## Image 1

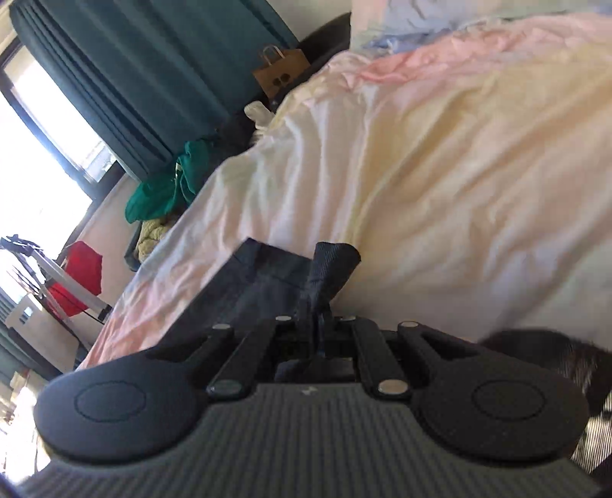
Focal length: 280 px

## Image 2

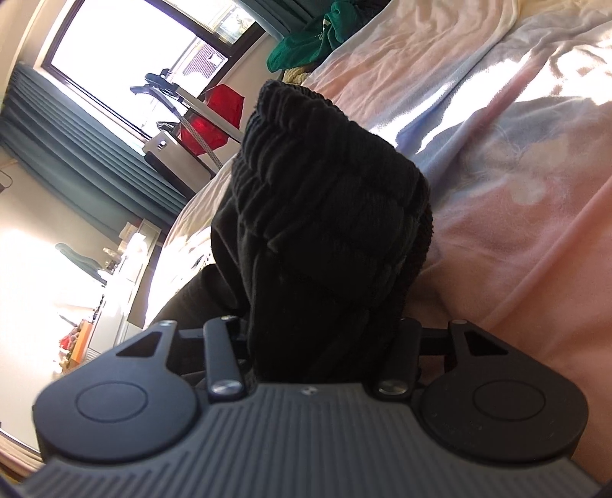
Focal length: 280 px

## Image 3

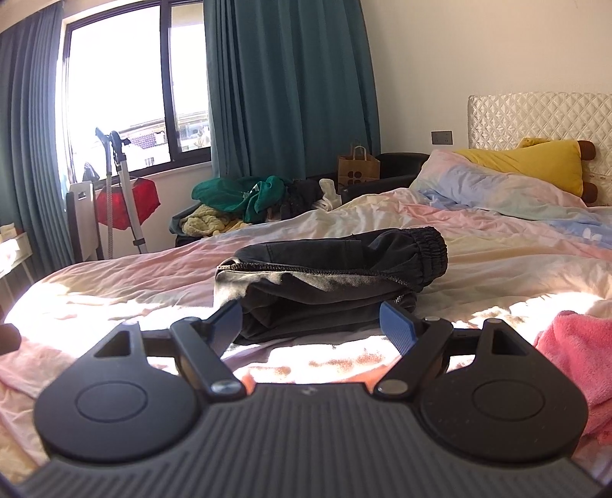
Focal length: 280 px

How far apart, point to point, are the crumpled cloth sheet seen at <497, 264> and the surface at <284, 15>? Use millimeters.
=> 2166 millimeters
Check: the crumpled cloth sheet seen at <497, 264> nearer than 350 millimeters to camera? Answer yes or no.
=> No
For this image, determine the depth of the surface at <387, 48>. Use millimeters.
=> 1994 millimeters
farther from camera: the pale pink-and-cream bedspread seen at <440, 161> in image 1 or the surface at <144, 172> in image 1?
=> The surface at <144, 172> in image 1
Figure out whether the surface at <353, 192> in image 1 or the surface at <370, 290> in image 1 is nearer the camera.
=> The surface at <370, 290> in image 1
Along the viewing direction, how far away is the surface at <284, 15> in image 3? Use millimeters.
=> 1636 millimeters
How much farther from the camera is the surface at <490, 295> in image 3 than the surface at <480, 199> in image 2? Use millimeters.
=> 253 millimeters
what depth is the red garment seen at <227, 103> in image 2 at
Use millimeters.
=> 1198 millimeters
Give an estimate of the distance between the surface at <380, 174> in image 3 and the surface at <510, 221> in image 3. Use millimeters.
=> 1419 millimeters
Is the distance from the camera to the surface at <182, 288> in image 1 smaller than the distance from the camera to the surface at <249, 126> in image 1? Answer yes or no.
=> Yes
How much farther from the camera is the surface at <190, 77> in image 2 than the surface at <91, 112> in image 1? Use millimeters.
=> 578 millimeters
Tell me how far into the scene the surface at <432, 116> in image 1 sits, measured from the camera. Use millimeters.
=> 244 millimeters
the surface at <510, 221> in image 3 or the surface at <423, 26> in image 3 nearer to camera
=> The surface at <510, 221> in image 3
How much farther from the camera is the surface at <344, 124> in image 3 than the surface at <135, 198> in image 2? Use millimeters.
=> 600 millimeters
